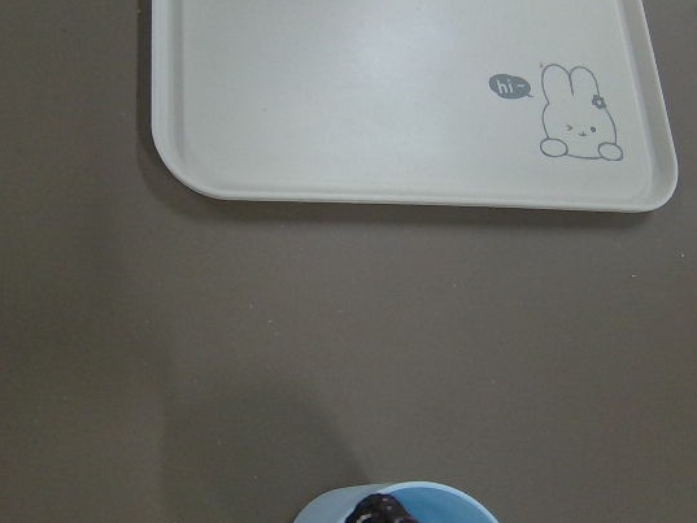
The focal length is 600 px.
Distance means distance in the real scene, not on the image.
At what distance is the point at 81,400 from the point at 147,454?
0.035 m

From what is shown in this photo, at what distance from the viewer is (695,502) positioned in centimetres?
32.9

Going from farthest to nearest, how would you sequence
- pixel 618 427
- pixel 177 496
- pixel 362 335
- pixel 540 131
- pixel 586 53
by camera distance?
pixel 586 53, pixel 540 131, pixel 618 427, pixel 362 335, pixel 177 496

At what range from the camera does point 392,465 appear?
0.282 meters

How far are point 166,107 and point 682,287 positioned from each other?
0.309 metres

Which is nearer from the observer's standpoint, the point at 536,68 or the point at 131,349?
the point at 131,349

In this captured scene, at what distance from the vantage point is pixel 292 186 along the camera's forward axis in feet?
0.980

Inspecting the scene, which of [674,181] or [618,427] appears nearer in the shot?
[618,427]

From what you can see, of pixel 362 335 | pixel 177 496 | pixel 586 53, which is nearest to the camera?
pixel 177 496

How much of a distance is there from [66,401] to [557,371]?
0.239 metres

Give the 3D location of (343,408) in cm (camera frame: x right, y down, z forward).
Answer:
(-0.2, 6.8, 28.2)

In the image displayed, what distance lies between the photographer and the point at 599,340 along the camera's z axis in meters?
0.335

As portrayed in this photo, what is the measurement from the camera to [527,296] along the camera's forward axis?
1.075 ft

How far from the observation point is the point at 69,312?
0.838 ft

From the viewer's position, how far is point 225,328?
0.274 m

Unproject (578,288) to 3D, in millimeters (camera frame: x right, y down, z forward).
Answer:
(128, 15, 339)

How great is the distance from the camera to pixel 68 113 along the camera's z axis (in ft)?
0.903

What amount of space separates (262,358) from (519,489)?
143 millimetres

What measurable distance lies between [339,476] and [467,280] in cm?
11.9

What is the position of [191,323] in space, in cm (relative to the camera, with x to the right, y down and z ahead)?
(-7.0, 2.8, 27.0)

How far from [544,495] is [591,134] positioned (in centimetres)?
21.1

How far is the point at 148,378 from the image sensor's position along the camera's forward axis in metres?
0.259
